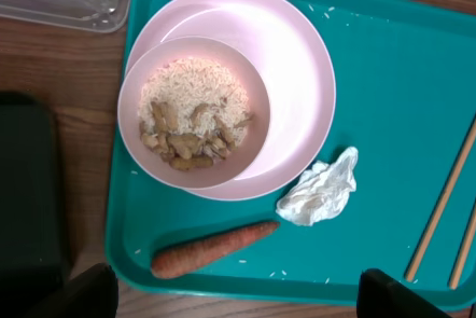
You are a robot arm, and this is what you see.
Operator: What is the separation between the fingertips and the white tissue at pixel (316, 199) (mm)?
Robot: 247 mm
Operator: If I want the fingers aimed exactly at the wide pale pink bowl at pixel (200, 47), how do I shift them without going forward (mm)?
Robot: left: 31 mm, up: 28 mm
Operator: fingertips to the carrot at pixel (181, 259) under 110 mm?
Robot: nope
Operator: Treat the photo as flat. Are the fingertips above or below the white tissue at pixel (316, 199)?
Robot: below
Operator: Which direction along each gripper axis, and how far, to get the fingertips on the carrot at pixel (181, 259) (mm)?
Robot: left: 53 mm, down: 152 mm, forward: 177 mm
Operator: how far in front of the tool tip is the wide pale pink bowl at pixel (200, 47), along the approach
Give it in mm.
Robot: 222 mm
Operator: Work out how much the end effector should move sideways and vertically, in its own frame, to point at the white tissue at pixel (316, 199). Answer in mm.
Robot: right: 73 mm, down: 109 mm
